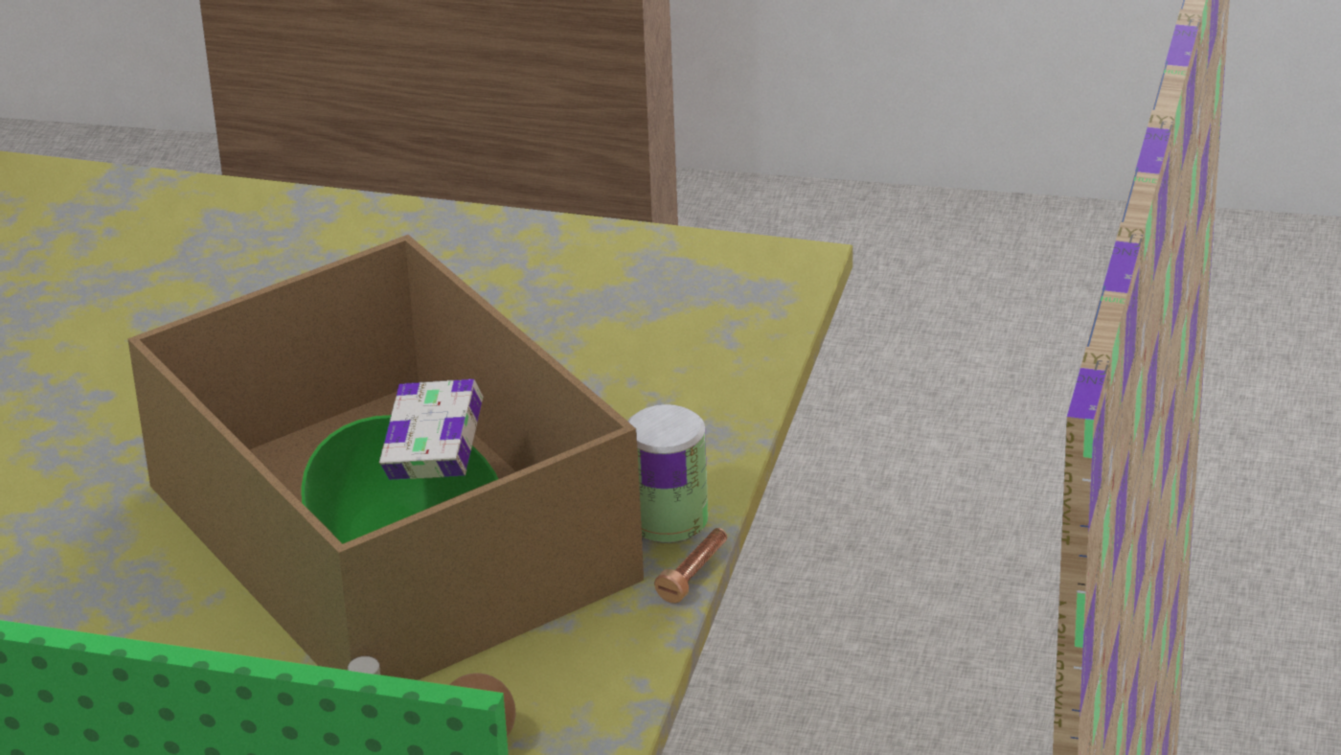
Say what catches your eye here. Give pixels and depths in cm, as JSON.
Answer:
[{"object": "bolt", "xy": [679, 578], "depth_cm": 298.4}, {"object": "can", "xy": [671, 472], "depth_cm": 302.1}]

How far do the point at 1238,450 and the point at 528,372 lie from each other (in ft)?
6.333

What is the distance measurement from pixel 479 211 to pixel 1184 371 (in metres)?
0.799

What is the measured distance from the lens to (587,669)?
292.6 centimetres

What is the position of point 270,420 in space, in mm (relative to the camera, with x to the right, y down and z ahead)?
(-386, 41, 3208)

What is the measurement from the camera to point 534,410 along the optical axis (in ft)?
10.107

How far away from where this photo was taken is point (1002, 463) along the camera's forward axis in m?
4.740

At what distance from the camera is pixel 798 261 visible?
136.17 inches

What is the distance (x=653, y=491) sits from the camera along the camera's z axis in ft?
9.955

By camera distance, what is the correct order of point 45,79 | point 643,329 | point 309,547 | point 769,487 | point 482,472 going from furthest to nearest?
point 45,79 → point 769,487 → point 643,329 → point 482,472 → point 309,547

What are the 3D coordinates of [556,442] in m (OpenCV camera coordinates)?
(-0.105, 0.060, 3.064)

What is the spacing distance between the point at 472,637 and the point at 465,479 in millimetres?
192

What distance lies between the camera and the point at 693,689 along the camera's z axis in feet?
14.286

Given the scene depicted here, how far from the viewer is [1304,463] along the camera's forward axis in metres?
4.716

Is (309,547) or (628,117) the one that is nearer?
(309,547)

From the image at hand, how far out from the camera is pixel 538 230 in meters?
3.525

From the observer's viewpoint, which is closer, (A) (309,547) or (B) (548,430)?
(A) (309,547)

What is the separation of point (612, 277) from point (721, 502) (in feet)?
1.337
